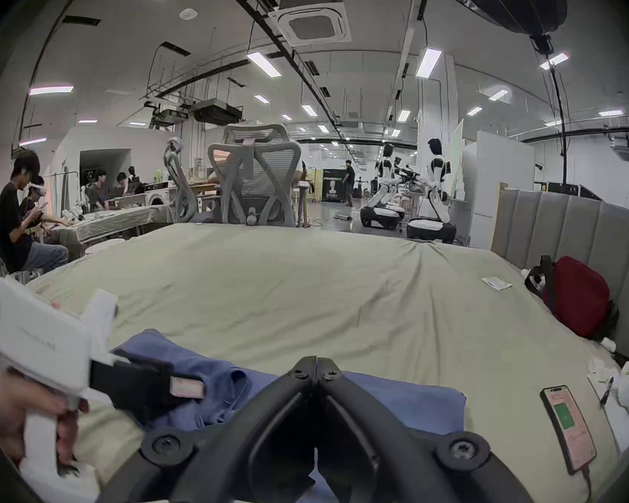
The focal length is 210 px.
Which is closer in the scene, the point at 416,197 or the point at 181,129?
the point at 416,197

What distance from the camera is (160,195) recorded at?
230.7 cm

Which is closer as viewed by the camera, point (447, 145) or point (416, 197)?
point (416, 197)

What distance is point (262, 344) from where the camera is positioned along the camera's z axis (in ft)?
0.986

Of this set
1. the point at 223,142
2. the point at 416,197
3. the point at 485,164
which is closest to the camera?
the point at 223,142

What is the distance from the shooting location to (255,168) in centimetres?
105.4

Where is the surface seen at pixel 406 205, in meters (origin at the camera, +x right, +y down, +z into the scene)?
(1.778, -0.908, 3.874)

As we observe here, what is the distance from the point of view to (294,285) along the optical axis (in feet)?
1.623

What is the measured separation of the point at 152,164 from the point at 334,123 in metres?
6.382

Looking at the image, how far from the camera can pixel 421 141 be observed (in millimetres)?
4854

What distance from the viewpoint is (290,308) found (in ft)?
1.313

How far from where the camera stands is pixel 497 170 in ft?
6.854

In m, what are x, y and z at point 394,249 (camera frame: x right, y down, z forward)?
(0.324, -0.011, 0.823)

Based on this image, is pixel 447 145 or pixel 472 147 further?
pixel 447 145

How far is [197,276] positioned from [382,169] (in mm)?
3585

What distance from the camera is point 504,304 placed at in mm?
393

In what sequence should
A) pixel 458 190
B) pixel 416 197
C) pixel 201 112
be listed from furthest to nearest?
pixel 201 112 → pixel 416 197 → pixel 458 190

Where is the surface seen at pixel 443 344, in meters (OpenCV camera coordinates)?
(0.219, 0.154, 0.295)

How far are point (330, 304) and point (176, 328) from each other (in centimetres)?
29.9

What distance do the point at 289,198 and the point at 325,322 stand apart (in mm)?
1006

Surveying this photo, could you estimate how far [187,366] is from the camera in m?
0.184

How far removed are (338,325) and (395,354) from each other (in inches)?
4.31

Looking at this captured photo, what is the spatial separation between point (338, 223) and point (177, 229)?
124.49 inches
